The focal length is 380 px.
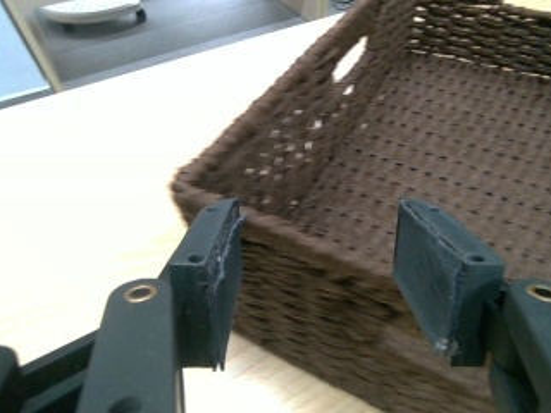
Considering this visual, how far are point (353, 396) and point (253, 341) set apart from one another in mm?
64

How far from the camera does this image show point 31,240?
27.8 cm

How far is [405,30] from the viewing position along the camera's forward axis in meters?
0.38

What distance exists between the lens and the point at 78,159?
332 mm

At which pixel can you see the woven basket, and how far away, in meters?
(448, 147), 0.320 meters

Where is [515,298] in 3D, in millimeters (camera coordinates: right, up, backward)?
(43, -16, -65)

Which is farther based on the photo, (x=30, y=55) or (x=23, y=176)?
(x=30, y=55)

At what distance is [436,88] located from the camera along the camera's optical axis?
0.37 metres

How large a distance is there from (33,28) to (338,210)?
1.53m

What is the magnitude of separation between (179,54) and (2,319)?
1509 mm

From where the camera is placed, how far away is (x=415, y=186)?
294 millimetres

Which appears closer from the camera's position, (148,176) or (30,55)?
(148,176)

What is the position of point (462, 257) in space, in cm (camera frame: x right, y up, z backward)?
(3.7, -1.0, -7.3)

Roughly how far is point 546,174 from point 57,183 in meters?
0.40

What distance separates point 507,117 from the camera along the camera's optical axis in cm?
34.1

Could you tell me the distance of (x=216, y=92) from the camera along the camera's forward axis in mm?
395

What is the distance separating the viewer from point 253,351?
0.732 feet

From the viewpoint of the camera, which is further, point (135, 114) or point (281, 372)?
point (135, 114)

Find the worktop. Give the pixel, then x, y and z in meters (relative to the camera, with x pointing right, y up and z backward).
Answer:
(45, 198), at (-0.186, 0.006, -0.304)
